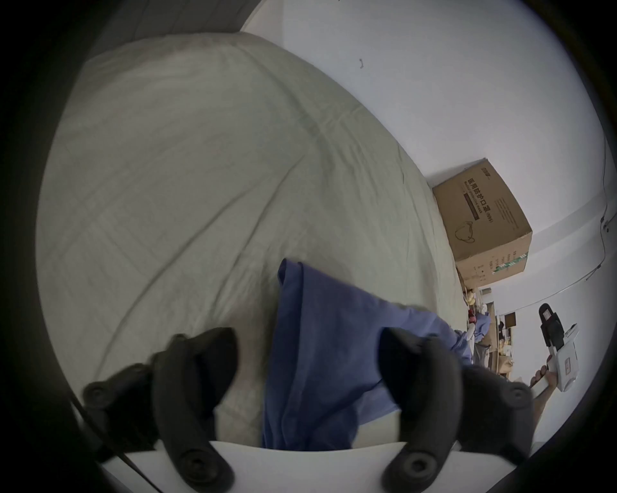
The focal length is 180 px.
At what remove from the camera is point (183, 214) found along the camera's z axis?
0.100 m

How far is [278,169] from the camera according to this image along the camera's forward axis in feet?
0.545

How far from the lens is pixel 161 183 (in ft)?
0.307

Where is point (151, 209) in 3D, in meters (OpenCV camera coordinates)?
(-0.100, -0.024, 0.086)

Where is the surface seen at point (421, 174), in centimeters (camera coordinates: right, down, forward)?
(68.7, -44.6, 92.5)

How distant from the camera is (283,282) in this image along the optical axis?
12.7 centimetres

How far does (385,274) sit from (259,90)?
324 mm

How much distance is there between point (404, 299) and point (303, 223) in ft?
0.615

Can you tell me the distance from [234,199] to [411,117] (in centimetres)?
107.6

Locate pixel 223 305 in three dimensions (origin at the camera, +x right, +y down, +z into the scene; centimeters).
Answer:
(-5.1, 3.5, 9.8)

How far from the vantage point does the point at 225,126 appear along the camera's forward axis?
0.143 m

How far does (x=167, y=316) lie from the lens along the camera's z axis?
0.075m

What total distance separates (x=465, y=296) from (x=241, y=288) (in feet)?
4.077

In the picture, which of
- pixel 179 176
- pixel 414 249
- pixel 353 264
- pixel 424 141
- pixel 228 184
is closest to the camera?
pixel 179 176

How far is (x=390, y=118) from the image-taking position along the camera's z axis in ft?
2.491

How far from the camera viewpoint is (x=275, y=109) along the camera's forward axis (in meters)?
0.205

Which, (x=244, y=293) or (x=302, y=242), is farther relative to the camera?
(x=302, y=242)

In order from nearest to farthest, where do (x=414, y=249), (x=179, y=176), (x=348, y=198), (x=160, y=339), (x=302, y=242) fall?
1. (x=160, y=339)
2. (x=179, y=176)
3. (x=302, y=242)
4. (x=348, y=198)
5. (x=414, y=249)

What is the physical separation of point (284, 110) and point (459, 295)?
0.934 meters

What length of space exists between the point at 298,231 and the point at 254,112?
6.41 inches

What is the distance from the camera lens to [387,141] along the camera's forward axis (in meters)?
0.592

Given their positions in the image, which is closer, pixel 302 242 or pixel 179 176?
pixel 179 176

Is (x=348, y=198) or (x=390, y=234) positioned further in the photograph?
(x=390, y=234)
